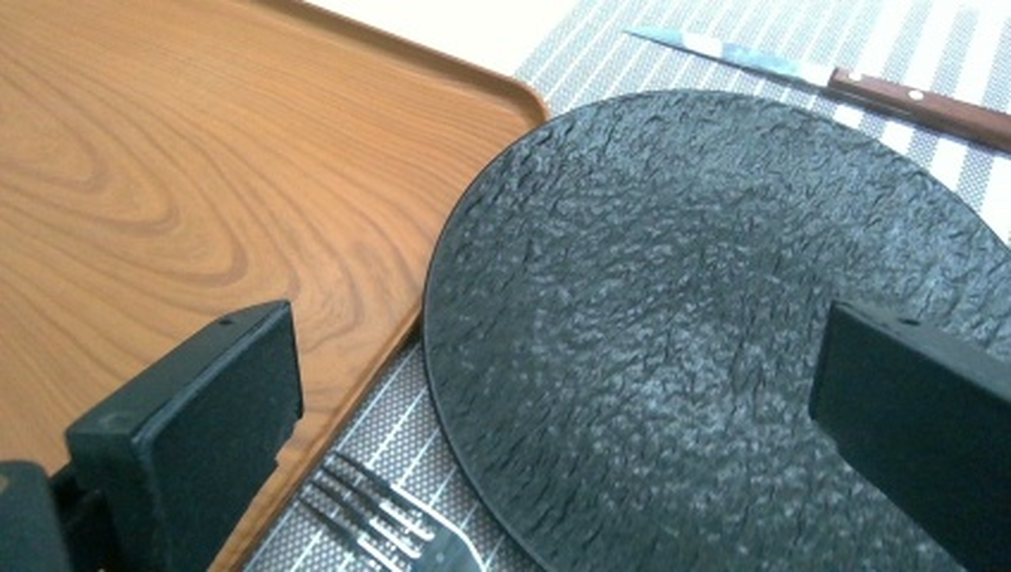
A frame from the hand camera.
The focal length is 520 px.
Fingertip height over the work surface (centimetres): 8.1
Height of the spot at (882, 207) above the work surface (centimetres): 1.8
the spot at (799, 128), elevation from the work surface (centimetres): 2.2
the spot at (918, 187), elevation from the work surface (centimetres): 2.2
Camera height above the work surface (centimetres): 18.4
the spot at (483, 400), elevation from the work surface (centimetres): 2.0
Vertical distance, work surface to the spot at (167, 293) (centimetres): 0.0
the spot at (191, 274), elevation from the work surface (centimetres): 0.0
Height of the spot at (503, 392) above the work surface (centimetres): 1.8
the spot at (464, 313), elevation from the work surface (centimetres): 2.0
